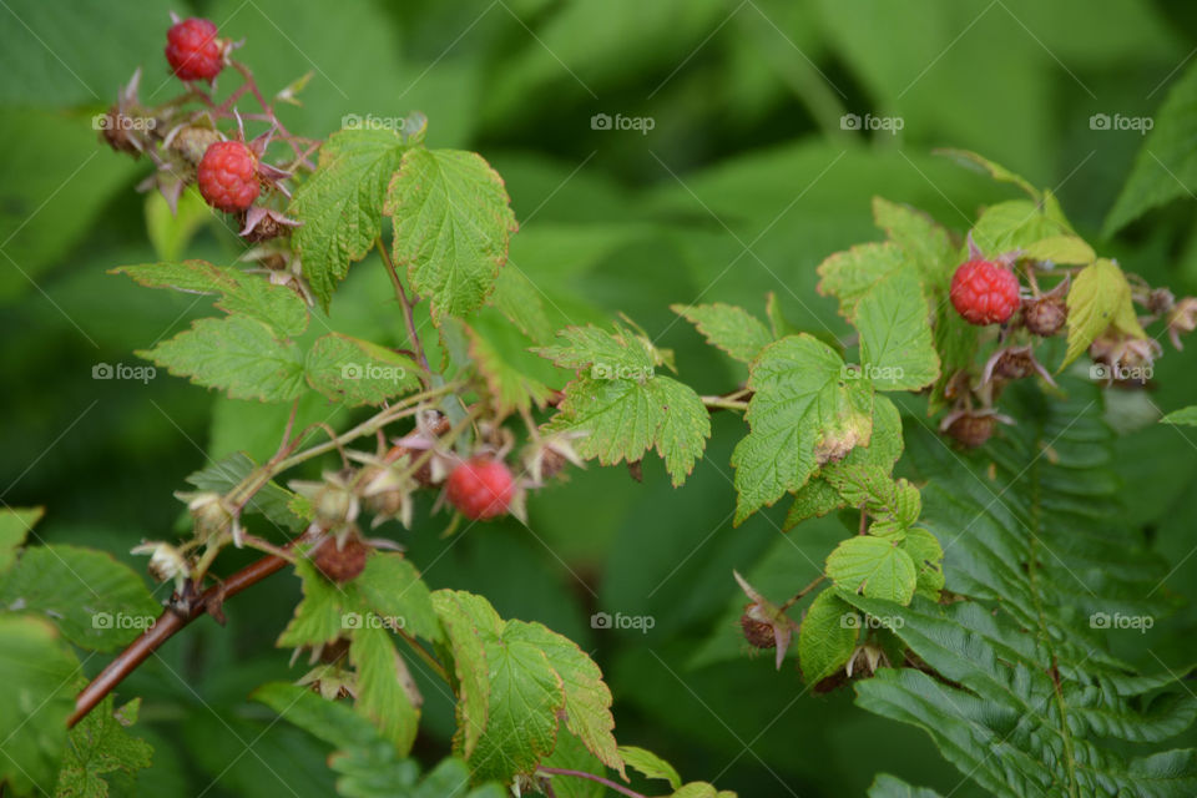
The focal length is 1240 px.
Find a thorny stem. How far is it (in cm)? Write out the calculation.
Position in the image: (404, 306)
Edge pixels: (379, 238), (429, 377)
Apparent size = sqrt((429 - 379)^2 + (377 - 238)^2) = 148 px
Real size: about 3.1 cm
Depth = focal length * real size / apparent size = 1240 * 3.1 / 148 = 26.0 cm
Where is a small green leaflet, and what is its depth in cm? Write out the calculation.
Position in the image: (230, 291)
Edge pixels: (112, 271), (307, 316)
Apparent size = sqrt((307 - 112)^2 + (316 - 271)^2) = 200 px
Real size: about 4.4 cm
Depth = focal length * real size / apparent size = 1240 * 4.4 / 200 = 27.3 cm
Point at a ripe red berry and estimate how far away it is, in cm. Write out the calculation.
Position in the image: (984, 292)
Edge pixels: (951, 279), (1018, 306)
Apparent size = sqrt((1018 - 951)^2 + (306 - 279)^2) = 72 px
Real size: about 1.6 cm
Depth = focal length * real size / apparent size = 1240 * 1.6 / 72 = 27.6 cm
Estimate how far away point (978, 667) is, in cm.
27.5
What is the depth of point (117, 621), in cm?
27.2
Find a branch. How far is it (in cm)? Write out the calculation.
Position in the image: (168, 630)
Edge pixels: (66, 720), (273, 555)
Apparent size = sqrt((273 - 66)^2 + (720 - 555)^2) = 265 px
Real size: about 5.3 cm
Depth = focal length * real size / apparent size = 1240 * 5.3 / 265 = 24.8 cm
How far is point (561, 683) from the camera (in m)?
0.264
